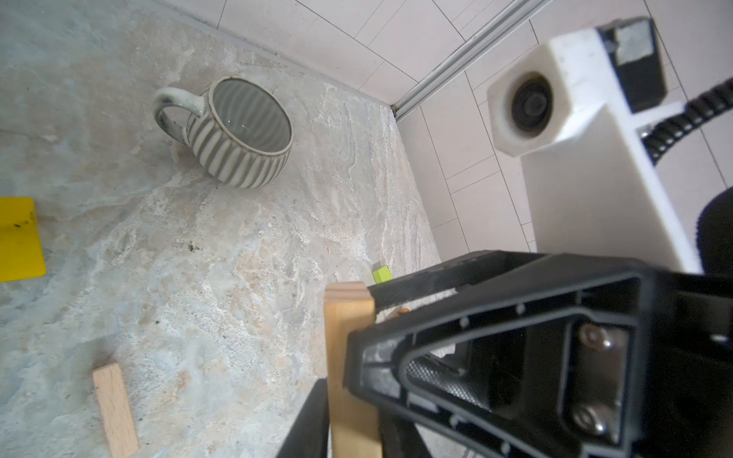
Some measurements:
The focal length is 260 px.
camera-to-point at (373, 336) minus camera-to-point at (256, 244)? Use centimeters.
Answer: Approximately -24.1 cm.
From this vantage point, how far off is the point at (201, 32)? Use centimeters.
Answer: Approximately 33.8 cm.
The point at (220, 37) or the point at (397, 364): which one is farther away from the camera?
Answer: The point at (220, 37).
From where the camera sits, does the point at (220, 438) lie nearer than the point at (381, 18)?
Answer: Yep.
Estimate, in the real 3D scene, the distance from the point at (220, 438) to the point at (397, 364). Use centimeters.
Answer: Approximately 25.2 cm.
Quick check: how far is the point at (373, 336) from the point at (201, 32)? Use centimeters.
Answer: Approximately 44.2 cm.
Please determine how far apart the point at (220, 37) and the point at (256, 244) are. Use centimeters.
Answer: Approximately 28.3 cm.
